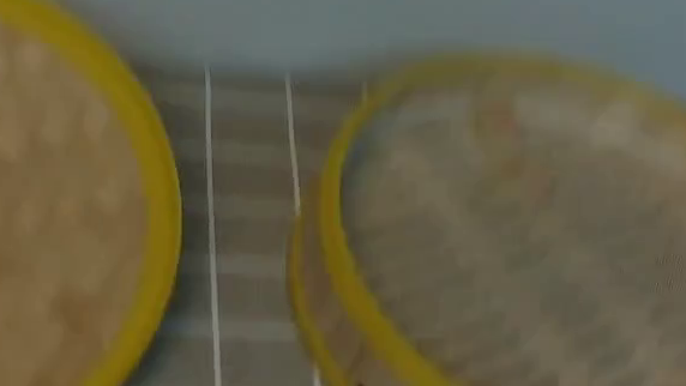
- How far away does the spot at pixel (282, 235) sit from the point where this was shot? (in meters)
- I'd say 0.500 meters.
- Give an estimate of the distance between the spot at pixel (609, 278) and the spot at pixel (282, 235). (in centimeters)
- Straight line: 15.2 centimeters.
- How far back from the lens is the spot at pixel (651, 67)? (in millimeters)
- The spot at pixel (651, 67) sits about 648 millimeters away.
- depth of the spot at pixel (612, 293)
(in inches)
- The depth is 19.7 inches.
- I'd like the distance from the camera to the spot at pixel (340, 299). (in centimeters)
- 42.7 centimeters.
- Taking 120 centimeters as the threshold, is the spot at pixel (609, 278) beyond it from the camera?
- nope
